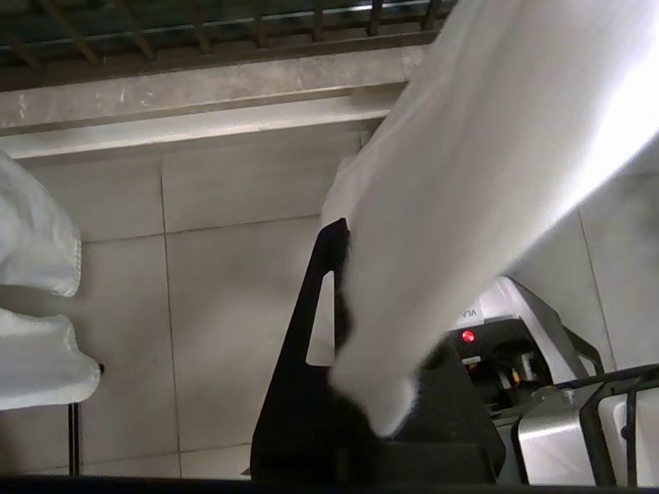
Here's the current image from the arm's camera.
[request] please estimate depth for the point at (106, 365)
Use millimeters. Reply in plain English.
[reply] In camera coordinates, the point at (106, 365) has a depth of 1113 mm.
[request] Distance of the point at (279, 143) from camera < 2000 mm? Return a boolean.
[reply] true
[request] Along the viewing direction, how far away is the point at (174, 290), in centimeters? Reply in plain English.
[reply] The camera sees the point at (174, 290) at a depth of 117.3 cm.
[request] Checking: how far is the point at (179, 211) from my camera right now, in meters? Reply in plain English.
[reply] Along the camera's viewing axis, the point at (179, 211) is 1.220 m out.
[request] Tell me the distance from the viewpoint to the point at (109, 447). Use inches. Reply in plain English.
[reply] Measured from the camera, the point at (109, 447) is 42.2 in away.
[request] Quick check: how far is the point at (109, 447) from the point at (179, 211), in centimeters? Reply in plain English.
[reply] The distance of the point at (109, 447) from the point at (179, 211) is about 62.7 cm.
